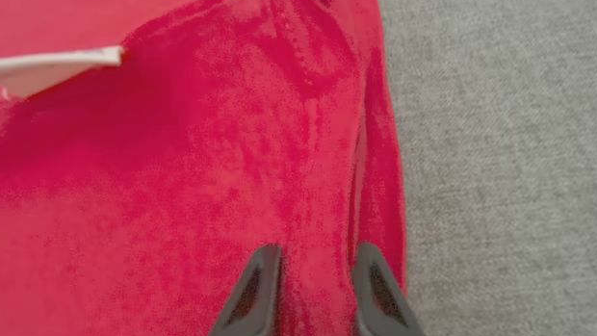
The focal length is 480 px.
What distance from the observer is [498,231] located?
10.2cm

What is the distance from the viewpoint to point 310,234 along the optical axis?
10.3 centimetres

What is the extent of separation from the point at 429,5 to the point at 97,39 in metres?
0.114

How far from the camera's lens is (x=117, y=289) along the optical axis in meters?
0.115

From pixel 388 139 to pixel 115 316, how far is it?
8.0cm

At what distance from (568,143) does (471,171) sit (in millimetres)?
25

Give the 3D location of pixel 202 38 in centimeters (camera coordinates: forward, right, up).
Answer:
(14.6, -2.7, 3.7)

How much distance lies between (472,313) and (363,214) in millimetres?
33

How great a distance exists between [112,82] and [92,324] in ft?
0.232

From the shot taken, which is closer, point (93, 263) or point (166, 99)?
point (93, 263)

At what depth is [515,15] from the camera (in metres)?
0.142

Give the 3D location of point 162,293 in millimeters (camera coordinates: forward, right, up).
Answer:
(111, -32, -30)

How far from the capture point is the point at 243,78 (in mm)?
141

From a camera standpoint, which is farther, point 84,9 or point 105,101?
point 84,9

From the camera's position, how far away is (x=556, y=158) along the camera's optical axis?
110 mm

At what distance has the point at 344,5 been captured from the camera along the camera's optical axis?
14.9 cm

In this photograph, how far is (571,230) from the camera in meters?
0.098

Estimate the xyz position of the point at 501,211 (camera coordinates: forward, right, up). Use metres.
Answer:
(0.105, 0.046, -0.010)

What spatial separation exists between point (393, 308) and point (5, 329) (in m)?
0.097

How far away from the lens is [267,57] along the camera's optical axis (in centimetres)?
14.1

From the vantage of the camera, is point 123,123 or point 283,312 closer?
point 283,312

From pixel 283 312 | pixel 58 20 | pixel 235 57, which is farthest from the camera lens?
pixel 58 20

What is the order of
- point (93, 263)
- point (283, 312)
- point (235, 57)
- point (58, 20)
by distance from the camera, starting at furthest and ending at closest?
1. point (58, 20)
2. point (235, 57)
3. point (93, 263)
4. point (283, 312)
